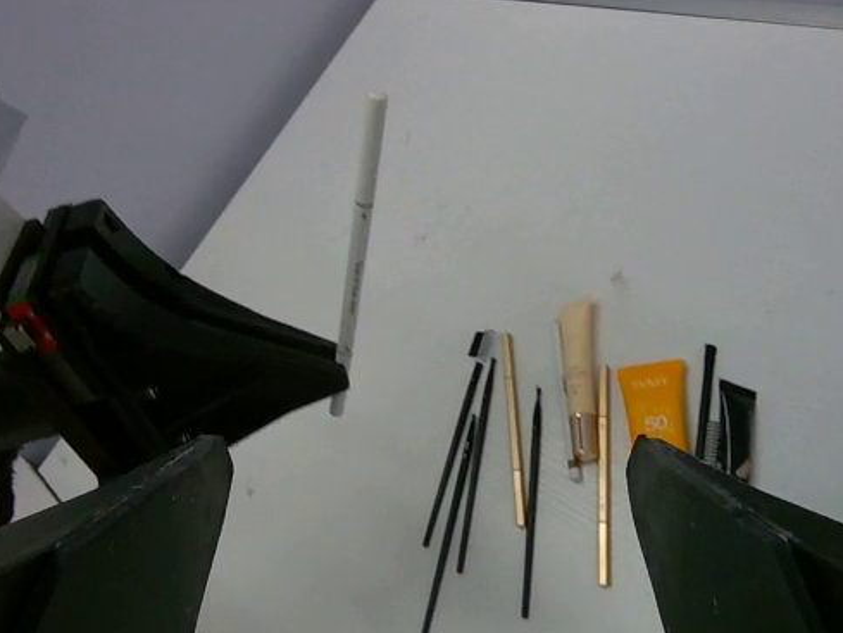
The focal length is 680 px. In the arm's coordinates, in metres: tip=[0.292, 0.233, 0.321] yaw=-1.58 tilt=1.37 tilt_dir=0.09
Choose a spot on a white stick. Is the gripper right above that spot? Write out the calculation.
White stick: pixel (340, 356)
Going straight down, the gripper lands at: (670, 620)
Gap right in the picture ≈ -0.091 m
Gap up in the picture ≈ 0.091 m
Picture right, in the arm's axes = (cos(yaw), sin(yaw)) = (cos(-1.58), sin(-1.58)) = (-0.009, -1.000)
Picture up, in the arm's axes = (-sin(yaw), cos(yaw)) = (1.000, -0.009)
Move = gap right · picture right + gap up · picture up = -0.091 · (-0.009, -1.000) + 0.091 · (1.000, -0.009) = (0.092, 0.090) m
New position = tip + move = (0.292, 0.233) + (0.092, 0.090) = (0.384, 0.323) m
Length of the move = √(0.092² + 0.090²) = 0.129 m
Lined up (within 0.02 m)? 0.129 ≥ 0.02, so no
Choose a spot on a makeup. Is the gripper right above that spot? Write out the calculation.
Makeup: pixel (650, 387)
Going straight down, the gripper lands at: (670, 620)
Gap right in the picture ≈ 0.013 m, after correcting for the viewing angle (in raw pixels, the point is left of the landing spot)
Gap up in the picture ≈ 0.145 m
Picture right, in the arm's axes = (cos(yaw), sin(yaw)) = (cos(-1.58), sin(-1.58)) = (-0.009, -1.000)
Picture up, in the arm's axes = (-sin(yaw), cos(yaw)) = (1.000, -0.009)
Move = gap right · picture right + gap up · picture up = 0.013 · (-0.009, -1.000) + 0.145 · (1.000, -0.009) = (0.145, -0.014) m
New position = tip + move = (0.292, 0.233) + (0.145, -0.014) = (0.437, 0.219) m
Length of the move = √(0.145² + (-0.014)²) = 0.146 m
Lined up (within 0.02 m)? 0.146 ≥ 0.02, so no
